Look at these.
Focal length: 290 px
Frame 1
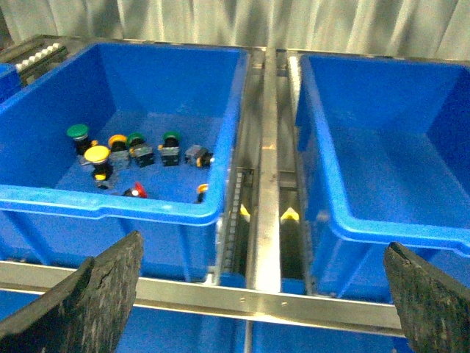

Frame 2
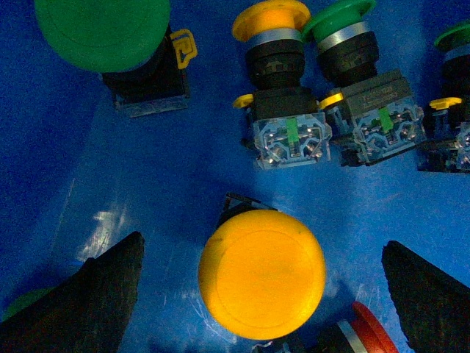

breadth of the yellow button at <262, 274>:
3.6 cm
